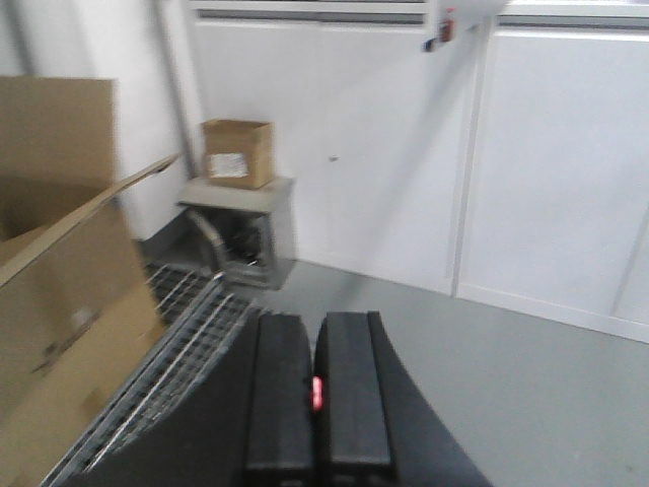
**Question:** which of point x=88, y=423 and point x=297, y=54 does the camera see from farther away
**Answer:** point x=297, y=54

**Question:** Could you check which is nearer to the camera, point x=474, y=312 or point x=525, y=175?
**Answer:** point x=525, y=175

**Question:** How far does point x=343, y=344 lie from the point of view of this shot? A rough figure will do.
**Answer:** about 0.1 metres

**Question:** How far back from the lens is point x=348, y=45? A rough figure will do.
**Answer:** about 1.3 metres

